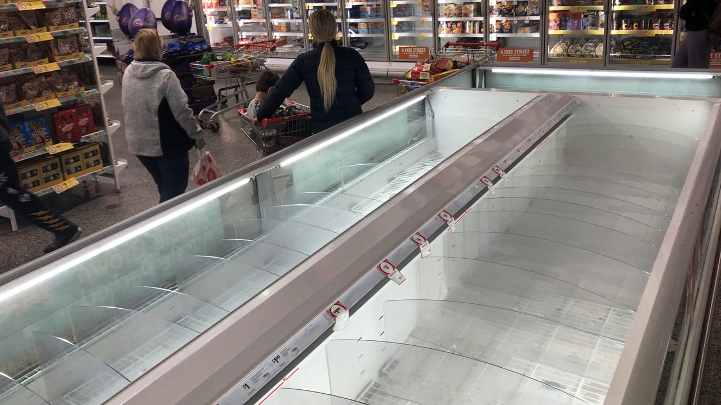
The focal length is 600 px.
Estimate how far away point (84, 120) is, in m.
4.71
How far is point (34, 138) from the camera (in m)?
4.36
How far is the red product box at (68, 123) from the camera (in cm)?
458.2
